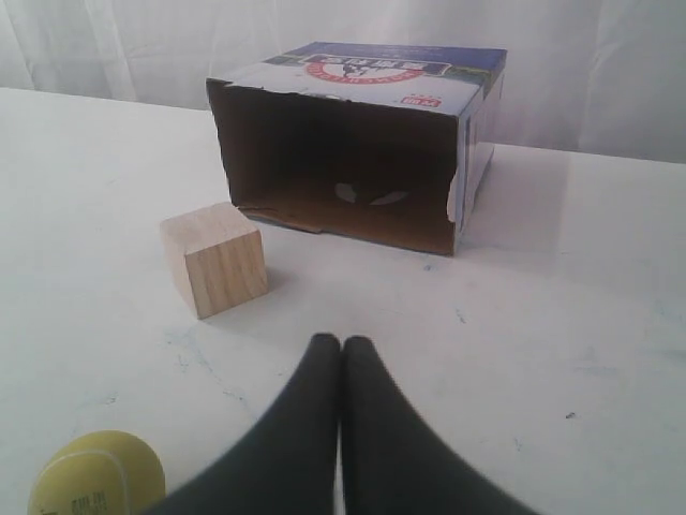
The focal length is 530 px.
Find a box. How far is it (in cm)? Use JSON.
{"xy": [351, 140], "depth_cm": 68.9}
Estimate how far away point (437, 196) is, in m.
0.56
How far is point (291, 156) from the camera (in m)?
0.61
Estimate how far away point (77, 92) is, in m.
1.08
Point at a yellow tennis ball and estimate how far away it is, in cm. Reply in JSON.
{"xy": [108, 472], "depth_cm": 23.8}
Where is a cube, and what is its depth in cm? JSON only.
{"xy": [212, 244], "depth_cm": 38.6}
